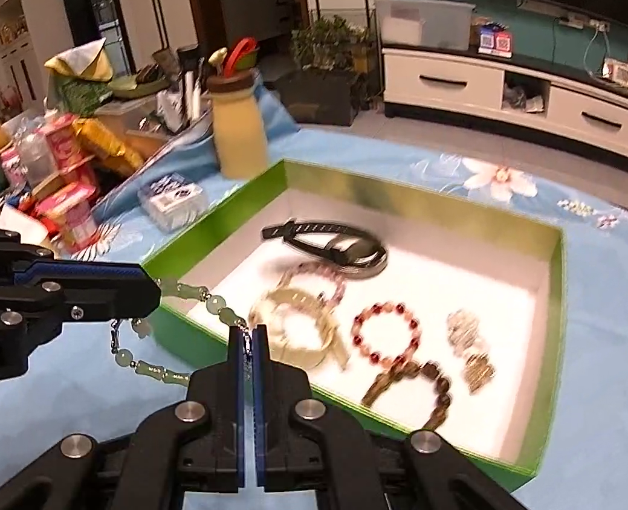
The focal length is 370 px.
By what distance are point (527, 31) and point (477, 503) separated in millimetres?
2135

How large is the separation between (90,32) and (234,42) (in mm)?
1645

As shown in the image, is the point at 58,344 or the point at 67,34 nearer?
the point at 58,344

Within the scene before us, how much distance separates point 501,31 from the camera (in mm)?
1348

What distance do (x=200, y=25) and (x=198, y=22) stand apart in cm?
3.4

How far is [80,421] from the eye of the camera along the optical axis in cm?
21.7

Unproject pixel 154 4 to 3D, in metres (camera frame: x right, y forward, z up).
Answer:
(-1.132, 2.171, 1.922)

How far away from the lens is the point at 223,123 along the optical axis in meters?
0.44

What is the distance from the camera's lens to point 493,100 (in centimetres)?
149.9

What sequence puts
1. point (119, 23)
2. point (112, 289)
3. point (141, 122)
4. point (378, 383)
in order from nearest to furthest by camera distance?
point (112, 289), point (378, 383), point (141, 122), point (119, 23)

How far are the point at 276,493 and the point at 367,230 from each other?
23.2cm

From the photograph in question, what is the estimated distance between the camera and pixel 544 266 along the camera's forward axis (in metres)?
0.28

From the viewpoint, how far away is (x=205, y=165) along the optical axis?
48.4 centimetres

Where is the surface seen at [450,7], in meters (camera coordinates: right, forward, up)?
(0.666, 1.321, 1.079)

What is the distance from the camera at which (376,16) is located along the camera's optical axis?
4.918 ft

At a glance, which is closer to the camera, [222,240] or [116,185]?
[222,240]

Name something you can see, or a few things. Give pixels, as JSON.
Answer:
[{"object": "bracelet", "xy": [195, 296]}]

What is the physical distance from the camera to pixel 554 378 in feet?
0.52
